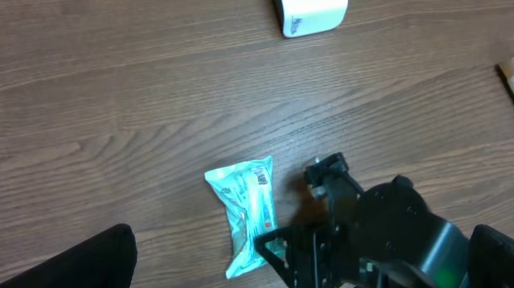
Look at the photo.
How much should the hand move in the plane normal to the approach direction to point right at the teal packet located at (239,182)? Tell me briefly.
Shift 0.067 metres left and 0.149 metres down.

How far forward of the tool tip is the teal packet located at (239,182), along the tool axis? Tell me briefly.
0.242 metres.

